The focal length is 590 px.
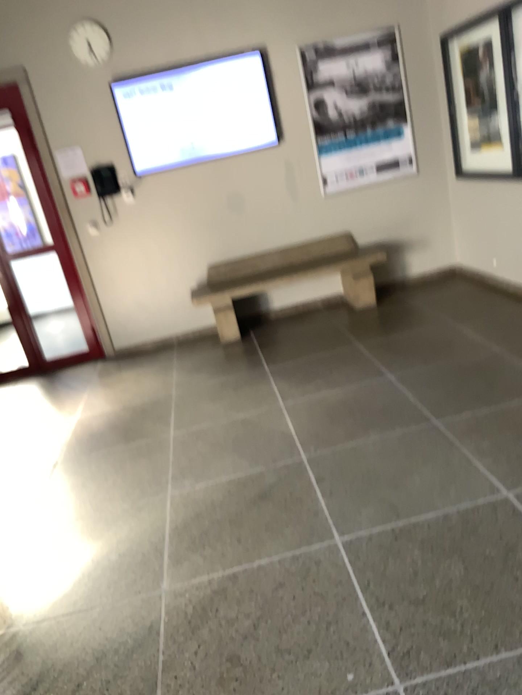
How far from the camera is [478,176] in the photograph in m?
4.57

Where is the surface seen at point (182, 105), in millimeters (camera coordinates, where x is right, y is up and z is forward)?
(-651, 1957, 4773)

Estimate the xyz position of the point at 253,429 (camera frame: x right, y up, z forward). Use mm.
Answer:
(-51, -467, 3271)

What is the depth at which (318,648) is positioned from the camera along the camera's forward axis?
5.91 ft

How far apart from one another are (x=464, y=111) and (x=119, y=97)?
2.73 m

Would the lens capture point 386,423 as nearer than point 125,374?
Yes

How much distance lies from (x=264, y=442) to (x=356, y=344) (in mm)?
1381

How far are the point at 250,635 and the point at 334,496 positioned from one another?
75 cm

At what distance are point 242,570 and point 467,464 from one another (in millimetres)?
1063

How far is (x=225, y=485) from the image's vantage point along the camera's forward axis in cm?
278

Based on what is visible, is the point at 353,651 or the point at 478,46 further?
the point at 478,46

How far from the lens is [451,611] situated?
5.94 ft

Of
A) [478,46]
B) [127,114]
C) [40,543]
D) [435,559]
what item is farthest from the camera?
[127,114]

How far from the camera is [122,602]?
219 centimetres

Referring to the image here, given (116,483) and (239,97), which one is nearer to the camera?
(116,483)

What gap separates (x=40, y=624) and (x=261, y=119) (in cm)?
414

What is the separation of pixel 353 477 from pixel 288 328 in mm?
2426

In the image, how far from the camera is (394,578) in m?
1.99

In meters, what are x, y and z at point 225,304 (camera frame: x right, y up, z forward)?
(-0.31, 0.35, 4.93)

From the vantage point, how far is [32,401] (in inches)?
182

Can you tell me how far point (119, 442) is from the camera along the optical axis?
351 cm

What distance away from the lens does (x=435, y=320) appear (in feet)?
14.1

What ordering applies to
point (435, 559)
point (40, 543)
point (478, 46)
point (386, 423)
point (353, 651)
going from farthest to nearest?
point (478, 46) > point (386, 423) > point (40, 543) > point (435, 559) > point (353, 651)
